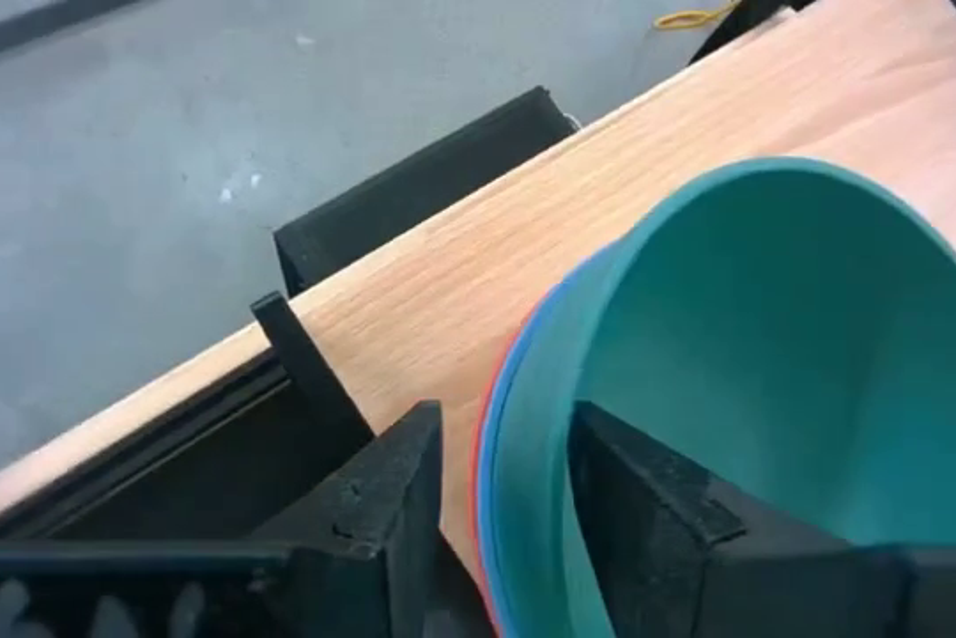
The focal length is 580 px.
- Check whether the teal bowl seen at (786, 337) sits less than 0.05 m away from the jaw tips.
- No.
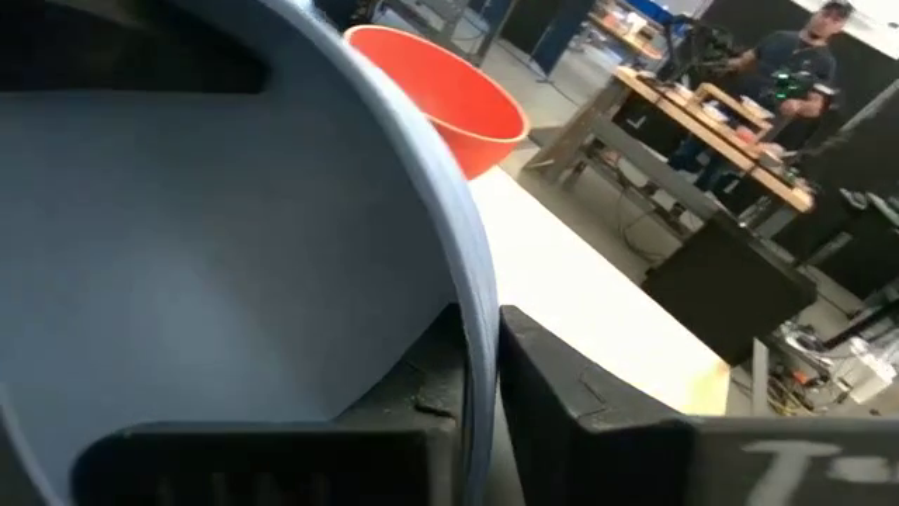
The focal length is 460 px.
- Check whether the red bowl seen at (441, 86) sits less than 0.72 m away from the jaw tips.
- Yes.
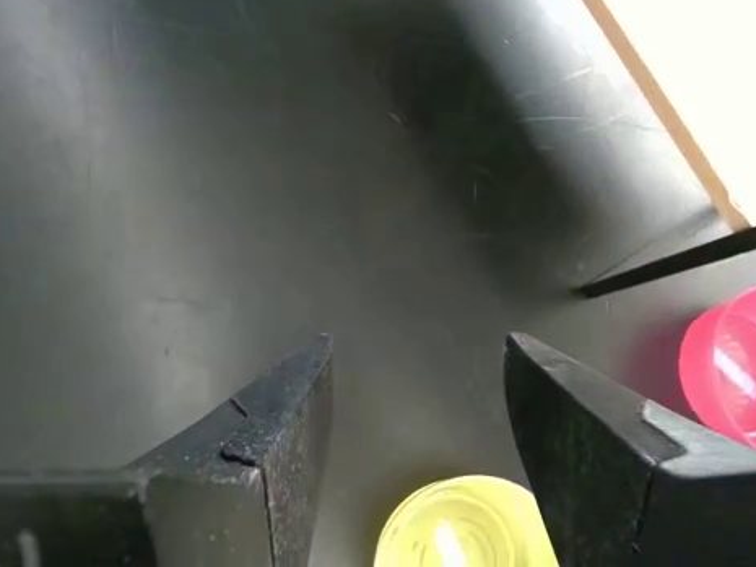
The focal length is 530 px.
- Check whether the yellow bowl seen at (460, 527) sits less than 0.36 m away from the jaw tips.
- Yes.
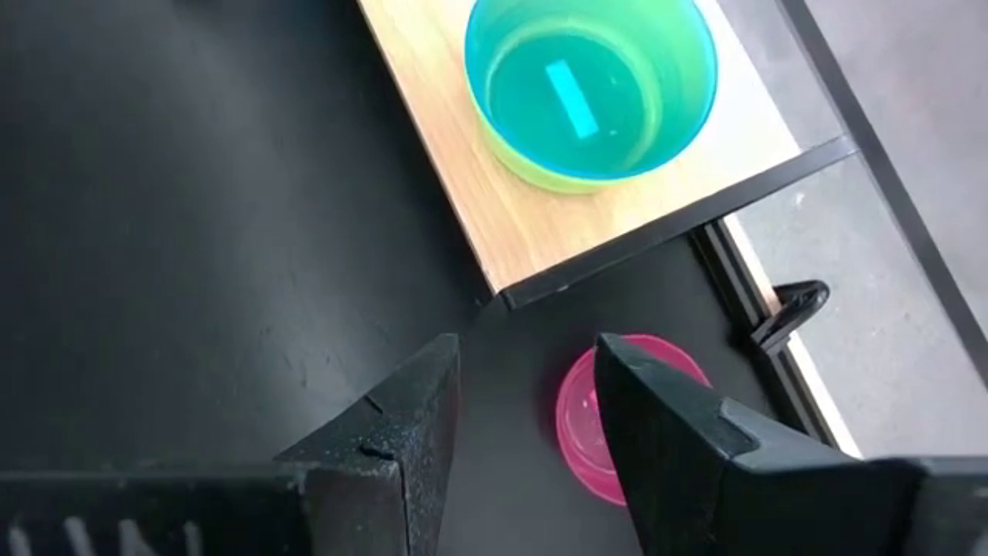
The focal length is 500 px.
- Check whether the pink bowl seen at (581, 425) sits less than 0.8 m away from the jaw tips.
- Yes.
